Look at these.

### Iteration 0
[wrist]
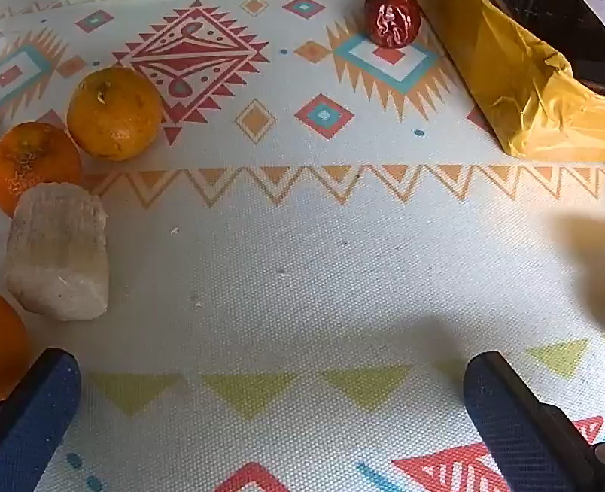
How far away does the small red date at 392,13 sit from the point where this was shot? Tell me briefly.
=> The camera is 182 mm from the small red date at 392,13.
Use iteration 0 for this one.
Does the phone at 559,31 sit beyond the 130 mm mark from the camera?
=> Yes

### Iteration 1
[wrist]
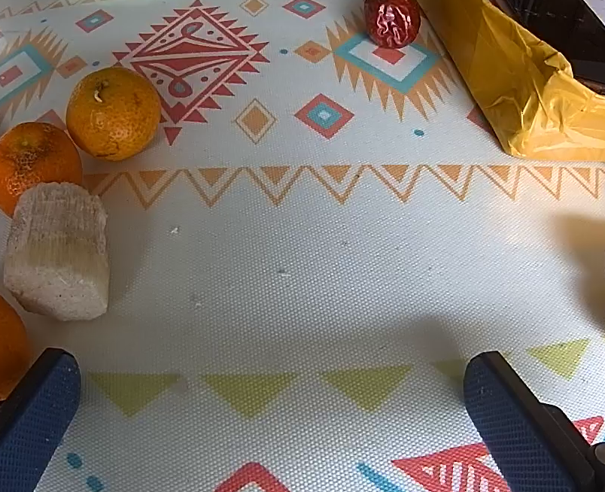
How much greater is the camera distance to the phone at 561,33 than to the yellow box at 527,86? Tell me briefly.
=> Around 64 mm deeper.
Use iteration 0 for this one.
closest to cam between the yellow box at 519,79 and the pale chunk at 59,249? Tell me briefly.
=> Going with the pale chunk.
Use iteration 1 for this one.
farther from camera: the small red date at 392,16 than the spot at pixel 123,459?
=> Yes
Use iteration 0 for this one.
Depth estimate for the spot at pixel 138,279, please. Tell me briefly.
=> The depth is 129 mm.
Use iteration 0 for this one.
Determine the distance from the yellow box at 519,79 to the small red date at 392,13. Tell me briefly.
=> Roughly 68 mm in a straight line.
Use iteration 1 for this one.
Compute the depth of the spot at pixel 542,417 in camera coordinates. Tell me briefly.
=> 78 mm, roughly.
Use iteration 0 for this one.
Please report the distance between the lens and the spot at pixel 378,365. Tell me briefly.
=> It's 119 mm away.
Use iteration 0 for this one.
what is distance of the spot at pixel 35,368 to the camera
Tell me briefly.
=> The depth is 89 mm.
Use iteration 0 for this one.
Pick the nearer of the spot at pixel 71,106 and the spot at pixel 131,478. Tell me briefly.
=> The spot at pixel 131,478 is in front.
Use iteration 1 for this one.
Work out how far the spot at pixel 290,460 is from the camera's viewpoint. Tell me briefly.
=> The spot at pixel 290,460 sits about 104 mm away.
